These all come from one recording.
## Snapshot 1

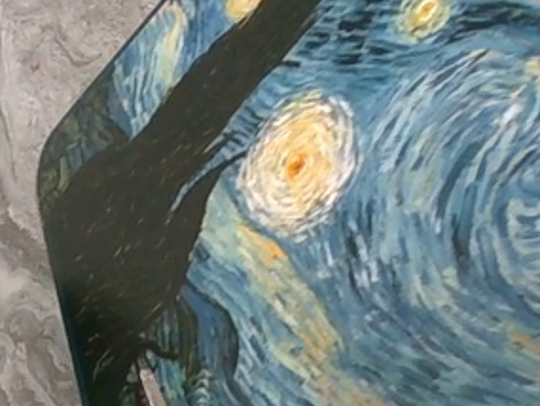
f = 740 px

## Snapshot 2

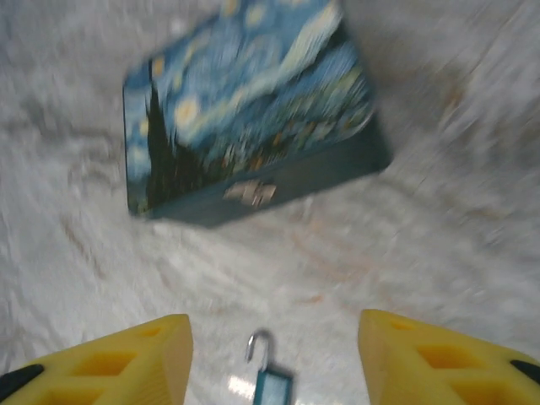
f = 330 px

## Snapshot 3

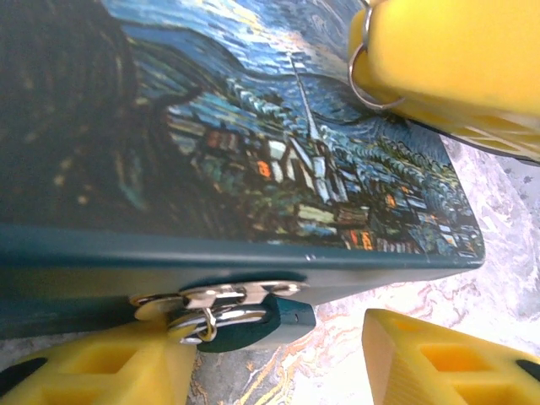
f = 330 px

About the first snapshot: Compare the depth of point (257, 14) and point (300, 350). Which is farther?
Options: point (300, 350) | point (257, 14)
point (257, 14)
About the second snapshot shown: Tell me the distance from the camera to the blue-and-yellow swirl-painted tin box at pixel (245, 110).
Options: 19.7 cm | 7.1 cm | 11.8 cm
19.7 cm
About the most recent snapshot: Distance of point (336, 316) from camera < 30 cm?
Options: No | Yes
Yes
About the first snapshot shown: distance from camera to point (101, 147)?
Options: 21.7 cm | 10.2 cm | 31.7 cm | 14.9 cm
14.9 cm
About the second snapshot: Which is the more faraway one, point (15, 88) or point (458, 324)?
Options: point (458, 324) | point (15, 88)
point (15, 88)
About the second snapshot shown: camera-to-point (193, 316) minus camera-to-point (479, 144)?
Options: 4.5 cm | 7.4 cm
7.4 cm
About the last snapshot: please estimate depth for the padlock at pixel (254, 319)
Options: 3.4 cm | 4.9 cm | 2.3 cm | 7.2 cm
7.2 cm
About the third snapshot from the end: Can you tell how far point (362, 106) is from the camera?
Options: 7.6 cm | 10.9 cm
10.9 cm
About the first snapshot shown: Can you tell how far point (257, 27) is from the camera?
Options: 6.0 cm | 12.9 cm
12.9 cm
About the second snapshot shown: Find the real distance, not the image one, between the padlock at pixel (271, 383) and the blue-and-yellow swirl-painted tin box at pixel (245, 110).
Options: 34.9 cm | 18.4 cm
18.4 cm
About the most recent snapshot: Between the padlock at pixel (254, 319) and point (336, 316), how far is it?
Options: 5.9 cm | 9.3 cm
9.3 cm
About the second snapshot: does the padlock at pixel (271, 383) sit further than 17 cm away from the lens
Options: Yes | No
Yes
